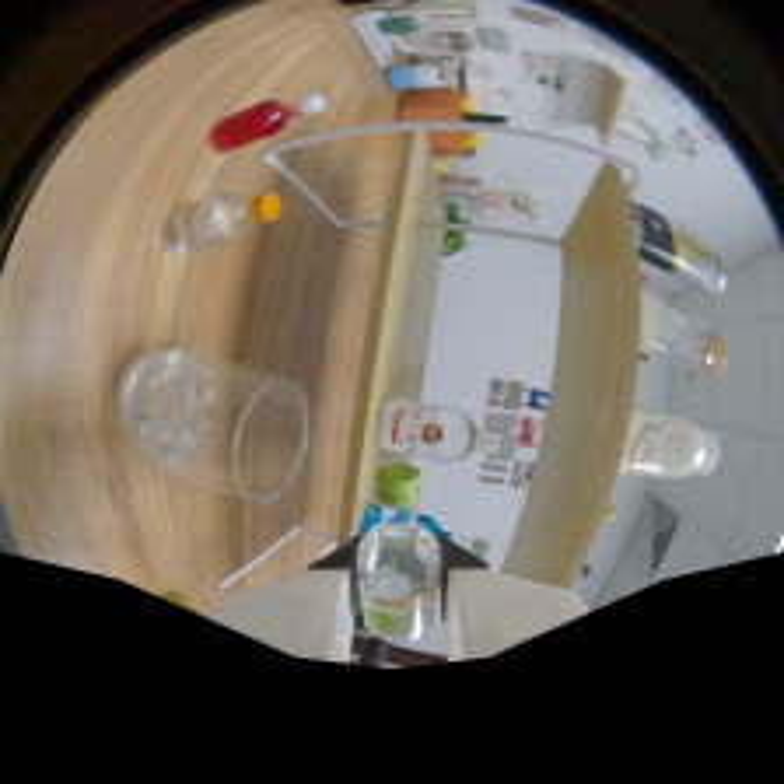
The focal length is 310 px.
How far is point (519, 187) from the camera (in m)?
1.11
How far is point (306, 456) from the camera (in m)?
0.45
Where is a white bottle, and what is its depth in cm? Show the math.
Position in the image: (404, 425)
Edges: (381, 422), (474, 439)
Apparent span = sqrt((474 - 381)^2 + (439 - 422)^2) = 95 px
True span: about 6.3 cm
Distance from the camera = focal length * true span / apparent span = 310 * 6.3 / 95 = 20.6 cm
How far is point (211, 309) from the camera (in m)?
0.23
